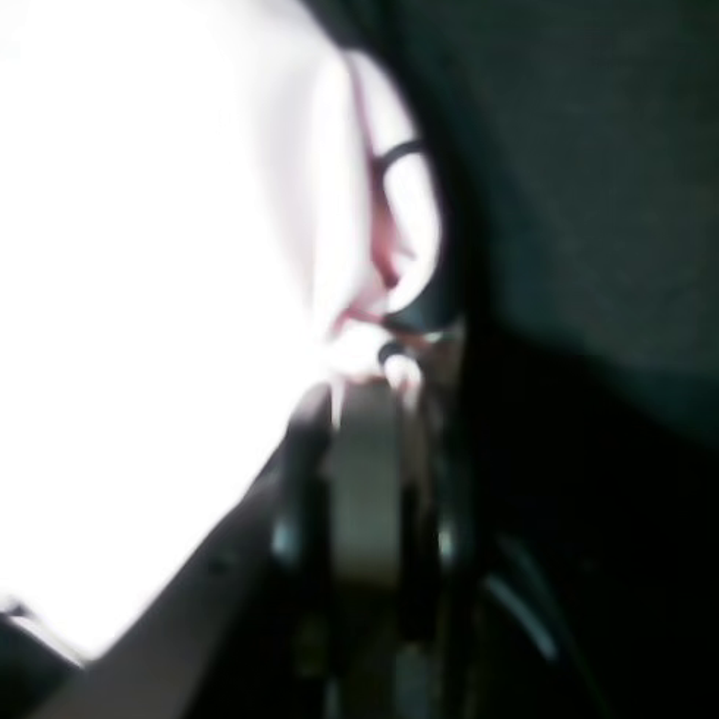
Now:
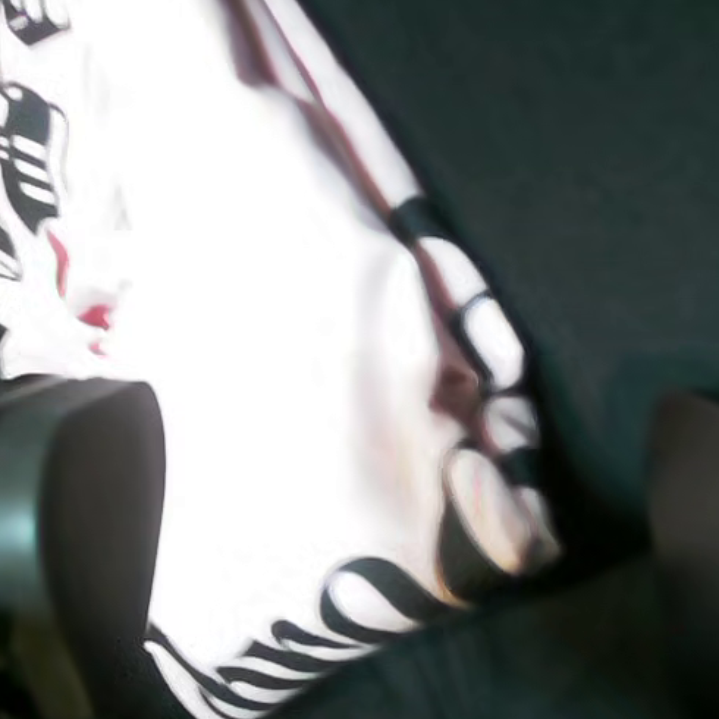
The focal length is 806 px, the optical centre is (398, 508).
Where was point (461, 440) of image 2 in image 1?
moved
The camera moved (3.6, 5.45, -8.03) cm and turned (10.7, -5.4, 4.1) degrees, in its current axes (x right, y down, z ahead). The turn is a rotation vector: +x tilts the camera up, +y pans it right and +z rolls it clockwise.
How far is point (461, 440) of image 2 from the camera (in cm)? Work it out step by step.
Match in image 1: it moved, so can't triangulate
Depth by eye ≈ 15.6 cm
